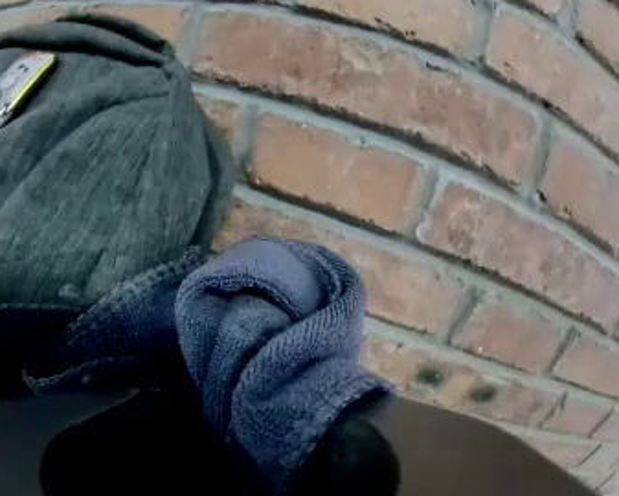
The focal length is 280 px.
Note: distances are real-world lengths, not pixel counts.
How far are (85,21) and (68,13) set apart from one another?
77 mm

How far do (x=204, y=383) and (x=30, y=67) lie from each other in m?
0.188

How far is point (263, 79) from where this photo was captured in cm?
15.3

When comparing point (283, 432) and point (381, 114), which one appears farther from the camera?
point (381, 114)

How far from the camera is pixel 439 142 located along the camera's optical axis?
16.1cm

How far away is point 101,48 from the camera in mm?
99

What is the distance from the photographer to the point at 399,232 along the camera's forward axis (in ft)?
0.595

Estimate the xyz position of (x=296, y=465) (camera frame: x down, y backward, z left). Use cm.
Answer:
(6.1, -6.9, 0.0)

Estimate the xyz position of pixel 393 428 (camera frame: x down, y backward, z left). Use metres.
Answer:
(0.046, -0.068, -0.024)

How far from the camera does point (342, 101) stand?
0.513 ft

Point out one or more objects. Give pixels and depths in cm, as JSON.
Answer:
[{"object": "wall", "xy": [452, 70], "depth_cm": 14.6}, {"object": "cloth", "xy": [269, 337], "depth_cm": 8.7}, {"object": "small tag", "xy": [2, 100], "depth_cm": 7.8}]

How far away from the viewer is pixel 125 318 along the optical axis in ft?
0.288

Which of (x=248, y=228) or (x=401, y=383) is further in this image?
(x=401, y=383)

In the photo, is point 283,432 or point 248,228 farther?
point 248,228

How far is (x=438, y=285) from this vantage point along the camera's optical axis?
0.192 meters

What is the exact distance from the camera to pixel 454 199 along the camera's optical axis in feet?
0.565

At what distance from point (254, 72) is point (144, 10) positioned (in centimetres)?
10.1

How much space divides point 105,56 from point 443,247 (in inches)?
9.08
